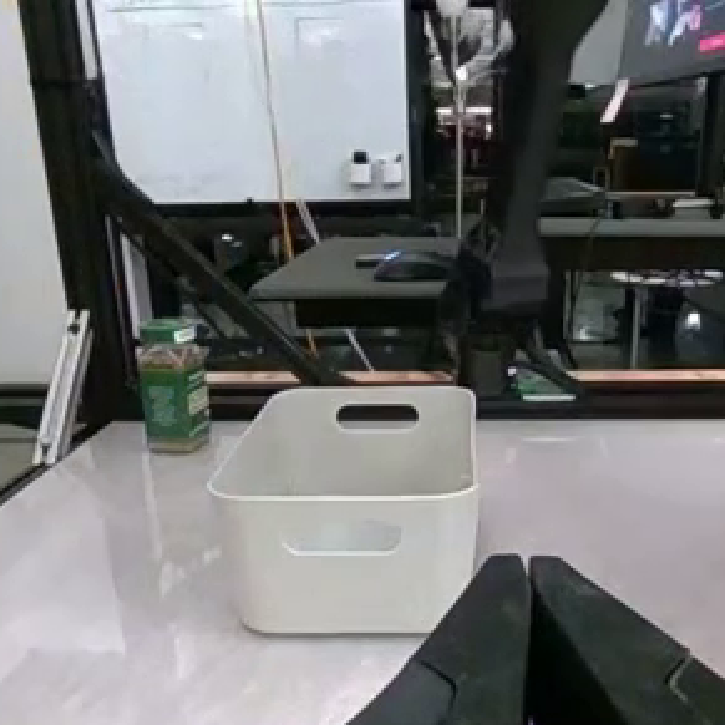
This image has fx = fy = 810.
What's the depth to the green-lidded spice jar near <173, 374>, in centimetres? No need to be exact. 67 cm
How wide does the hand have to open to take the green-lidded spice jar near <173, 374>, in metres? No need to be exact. 0.06 m
